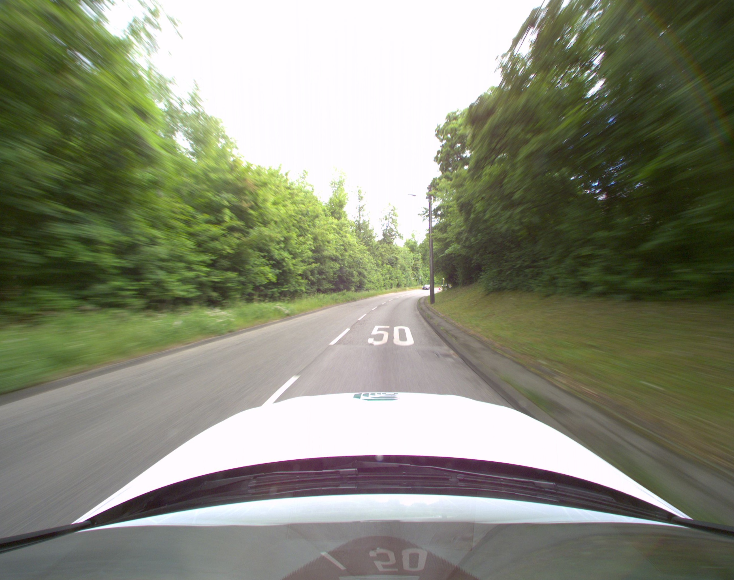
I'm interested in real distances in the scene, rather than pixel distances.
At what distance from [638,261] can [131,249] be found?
475 inches

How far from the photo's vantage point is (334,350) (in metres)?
6.95

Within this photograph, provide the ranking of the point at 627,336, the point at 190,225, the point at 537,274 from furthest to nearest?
the point at 537,274 → the point at 190,225 → the point at 627,336

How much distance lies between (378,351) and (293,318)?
7839 mm

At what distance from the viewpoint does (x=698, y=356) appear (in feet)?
11.4

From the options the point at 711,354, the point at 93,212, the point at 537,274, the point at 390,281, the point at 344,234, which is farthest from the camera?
the point at 390,281

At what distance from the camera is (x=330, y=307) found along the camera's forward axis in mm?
20504

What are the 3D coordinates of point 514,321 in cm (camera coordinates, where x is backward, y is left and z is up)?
(-835, -433, -98)

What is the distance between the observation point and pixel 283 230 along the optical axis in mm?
15001

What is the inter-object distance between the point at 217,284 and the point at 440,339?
10369 mm

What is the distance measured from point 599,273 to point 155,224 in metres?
11.8

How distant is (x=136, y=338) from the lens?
19.8ft

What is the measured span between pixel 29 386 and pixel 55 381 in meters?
0.37

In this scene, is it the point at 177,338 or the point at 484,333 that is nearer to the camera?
the point at 177,338

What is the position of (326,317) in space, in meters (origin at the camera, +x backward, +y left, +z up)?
(-14.69, 2.46, -1.56)

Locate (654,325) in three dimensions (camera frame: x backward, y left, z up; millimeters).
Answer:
(-4594, -4730, -619)

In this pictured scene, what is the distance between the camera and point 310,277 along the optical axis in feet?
72.6

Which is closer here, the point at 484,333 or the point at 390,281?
the point at 484,333

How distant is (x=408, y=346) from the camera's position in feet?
24.5

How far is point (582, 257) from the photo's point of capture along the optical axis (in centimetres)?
712

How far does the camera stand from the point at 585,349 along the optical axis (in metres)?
4.77

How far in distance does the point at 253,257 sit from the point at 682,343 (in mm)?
13121

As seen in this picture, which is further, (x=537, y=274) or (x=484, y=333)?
(x=537, y=274)
